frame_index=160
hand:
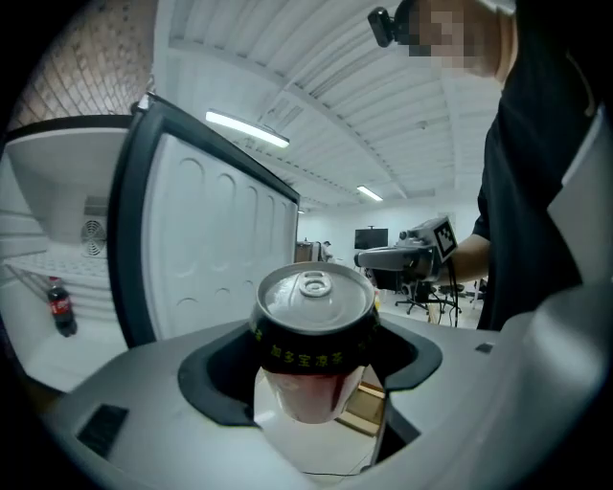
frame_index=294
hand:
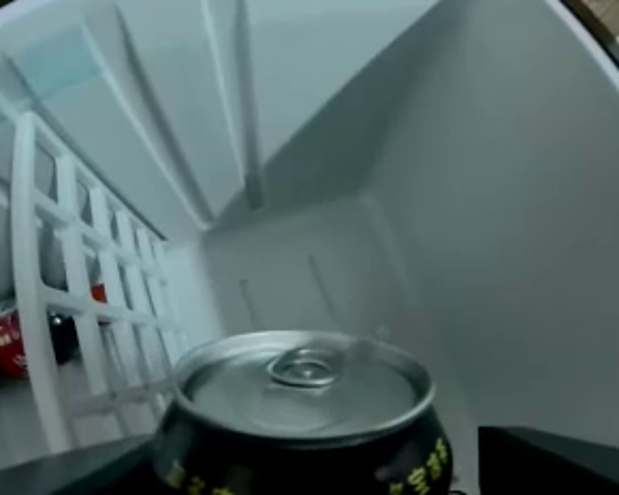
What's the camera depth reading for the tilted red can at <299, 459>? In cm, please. ~8 cm
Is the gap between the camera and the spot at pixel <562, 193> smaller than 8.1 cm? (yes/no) No
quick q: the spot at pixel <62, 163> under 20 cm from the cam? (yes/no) Yes
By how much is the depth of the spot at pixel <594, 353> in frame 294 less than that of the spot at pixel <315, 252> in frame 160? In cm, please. 284 cm
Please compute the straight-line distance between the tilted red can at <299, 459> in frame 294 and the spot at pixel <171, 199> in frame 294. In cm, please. ~17 cm
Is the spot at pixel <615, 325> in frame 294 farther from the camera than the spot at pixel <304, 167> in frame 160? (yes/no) No
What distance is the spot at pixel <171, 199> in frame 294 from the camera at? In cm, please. ~20 cm
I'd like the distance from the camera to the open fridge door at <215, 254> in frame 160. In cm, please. ~20 cm
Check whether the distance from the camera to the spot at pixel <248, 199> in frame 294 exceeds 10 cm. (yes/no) Yes
